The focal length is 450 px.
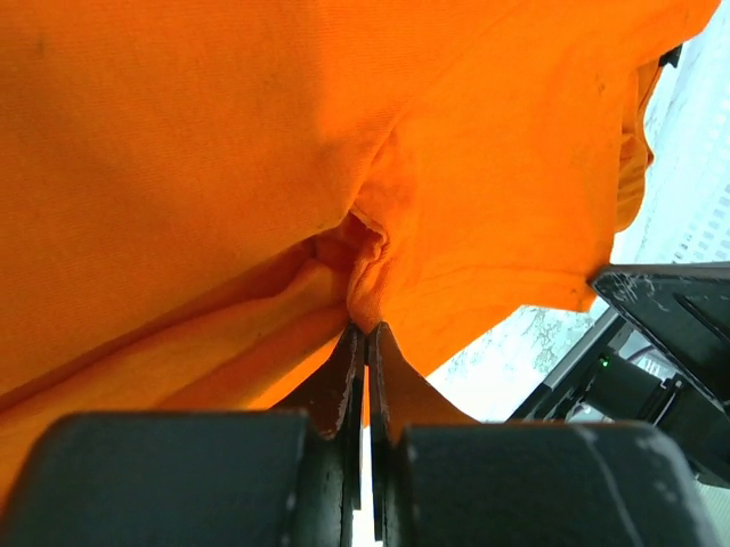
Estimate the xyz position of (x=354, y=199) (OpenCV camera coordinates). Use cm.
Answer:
(-0.5, -2.1, 12.7)

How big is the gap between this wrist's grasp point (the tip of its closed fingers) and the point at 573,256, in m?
0.123

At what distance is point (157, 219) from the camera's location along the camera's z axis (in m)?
0.095

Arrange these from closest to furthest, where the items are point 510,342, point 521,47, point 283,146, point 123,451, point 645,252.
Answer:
1. point 123,451
2. point 283,146
3. point 521,47
4. point 510,342
5. point 645,252

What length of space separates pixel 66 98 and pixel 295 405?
0.218 ft

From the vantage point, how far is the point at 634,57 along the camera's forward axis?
19.9 centimetres

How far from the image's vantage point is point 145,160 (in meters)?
0.089

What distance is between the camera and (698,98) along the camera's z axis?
1.048 feet

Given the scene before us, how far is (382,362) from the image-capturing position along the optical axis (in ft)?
0.340

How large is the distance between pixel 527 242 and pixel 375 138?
0.110m

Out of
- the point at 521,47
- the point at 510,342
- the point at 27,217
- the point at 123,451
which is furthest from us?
the point at 510,342

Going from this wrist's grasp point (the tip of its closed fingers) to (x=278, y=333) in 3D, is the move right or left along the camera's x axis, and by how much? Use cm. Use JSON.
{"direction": "left", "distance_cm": 2.5}

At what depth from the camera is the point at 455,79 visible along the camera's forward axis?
0.137 meters

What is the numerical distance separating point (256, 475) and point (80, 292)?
0.079m

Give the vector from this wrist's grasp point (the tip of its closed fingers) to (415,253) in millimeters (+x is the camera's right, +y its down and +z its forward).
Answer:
(17, -26, 7)

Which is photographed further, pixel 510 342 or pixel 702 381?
pixel 510 342

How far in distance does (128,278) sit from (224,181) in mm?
30

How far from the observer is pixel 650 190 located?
1.160ft

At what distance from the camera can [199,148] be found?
0.095 meters

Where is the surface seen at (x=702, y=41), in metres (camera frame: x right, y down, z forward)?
(0.206, -0.145, 0.276)

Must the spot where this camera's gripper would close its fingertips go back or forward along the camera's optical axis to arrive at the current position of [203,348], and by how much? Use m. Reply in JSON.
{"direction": "back", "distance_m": 0.034}

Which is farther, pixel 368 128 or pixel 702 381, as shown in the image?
pixel 702 381

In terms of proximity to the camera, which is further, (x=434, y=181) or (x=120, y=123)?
(x=434, y=181)

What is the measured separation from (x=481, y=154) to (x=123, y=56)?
0.118 m

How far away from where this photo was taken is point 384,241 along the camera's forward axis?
0.442 feet

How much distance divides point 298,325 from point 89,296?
5.7 cm

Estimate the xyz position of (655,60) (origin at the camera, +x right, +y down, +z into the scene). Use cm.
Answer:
(14.0, -10.6, 21.8)
